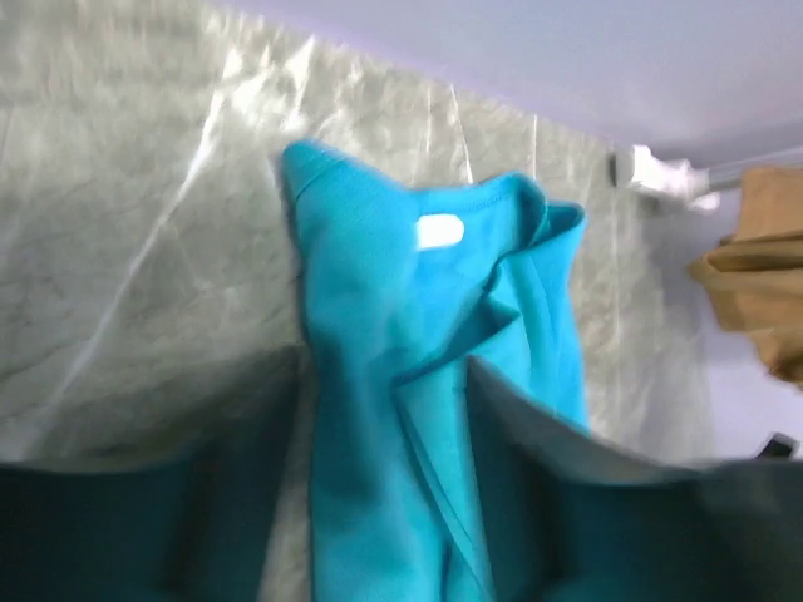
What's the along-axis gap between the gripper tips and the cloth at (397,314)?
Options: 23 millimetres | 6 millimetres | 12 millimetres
23 millimetres
